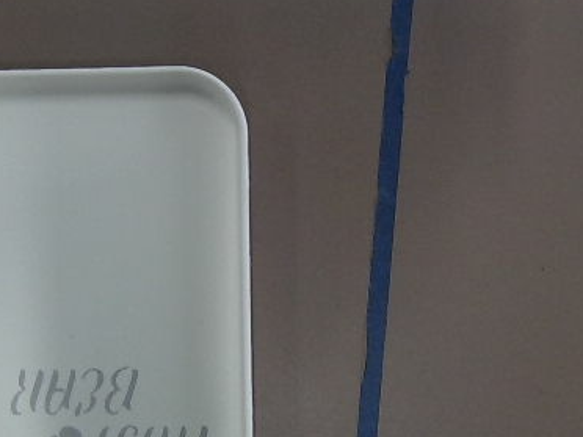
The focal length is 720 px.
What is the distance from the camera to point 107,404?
36.5 cm

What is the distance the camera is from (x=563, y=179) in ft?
1.184

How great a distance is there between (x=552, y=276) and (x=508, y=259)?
0.023m

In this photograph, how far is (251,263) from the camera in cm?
36.2

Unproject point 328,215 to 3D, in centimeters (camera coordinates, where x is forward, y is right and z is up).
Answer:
(36.2, 1.8, 0.2)

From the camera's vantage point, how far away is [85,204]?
1.185 ft

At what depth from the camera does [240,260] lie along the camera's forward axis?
36.0 cm

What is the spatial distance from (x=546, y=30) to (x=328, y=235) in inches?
5.74

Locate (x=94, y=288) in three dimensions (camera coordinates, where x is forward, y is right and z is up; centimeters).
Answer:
(36.3, -9.9, -3.6)

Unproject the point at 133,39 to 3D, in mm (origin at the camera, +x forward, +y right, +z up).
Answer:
(360, -79, 89)

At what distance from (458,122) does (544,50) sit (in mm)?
54

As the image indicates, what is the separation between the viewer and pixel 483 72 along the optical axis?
0.359 metres

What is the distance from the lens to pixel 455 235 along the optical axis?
362 mm

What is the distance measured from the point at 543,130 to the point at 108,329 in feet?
0.779

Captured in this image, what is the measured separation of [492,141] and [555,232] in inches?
2.15

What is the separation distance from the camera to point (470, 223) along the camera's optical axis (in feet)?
1.188

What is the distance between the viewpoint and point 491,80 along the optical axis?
0.360 m

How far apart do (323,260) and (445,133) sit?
87 millimetres
